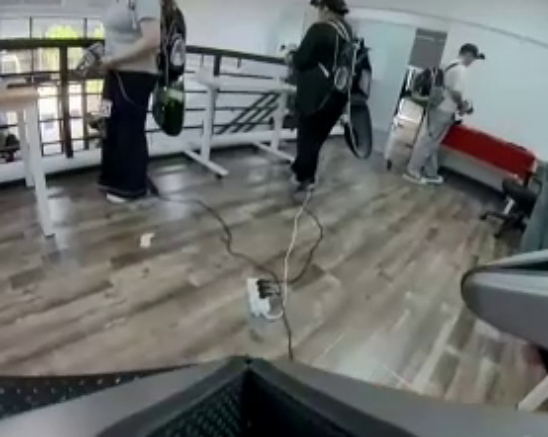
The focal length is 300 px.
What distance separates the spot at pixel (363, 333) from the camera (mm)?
about 1243 mm
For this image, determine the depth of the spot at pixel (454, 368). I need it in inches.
about 44.7 in
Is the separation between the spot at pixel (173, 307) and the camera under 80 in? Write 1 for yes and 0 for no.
1
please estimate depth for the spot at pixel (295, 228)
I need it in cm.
about 189.9 cm
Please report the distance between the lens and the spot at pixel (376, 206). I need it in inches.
about 97.2 in
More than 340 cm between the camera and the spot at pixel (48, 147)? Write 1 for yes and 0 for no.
0
